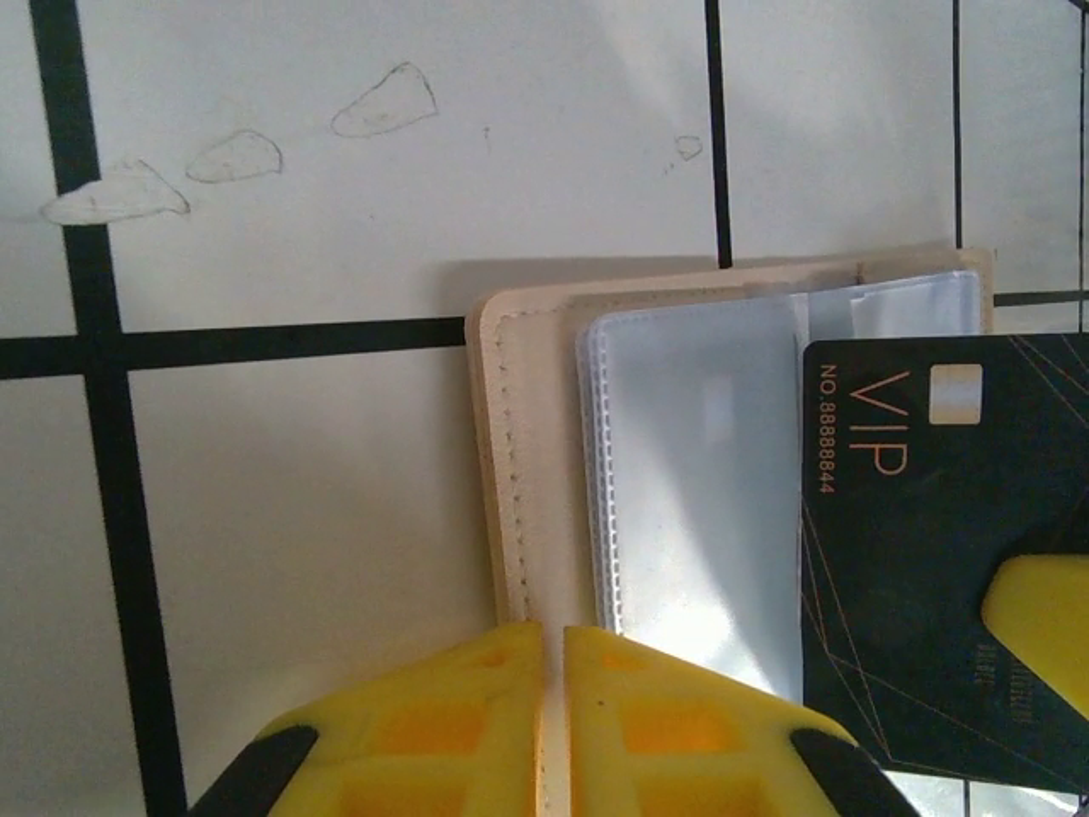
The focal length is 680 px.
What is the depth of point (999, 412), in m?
0.119
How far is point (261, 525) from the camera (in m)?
0.079
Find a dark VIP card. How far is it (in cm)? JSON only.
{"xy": [946, 458], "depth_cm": 12.3}
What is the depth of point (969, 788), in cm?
19.9
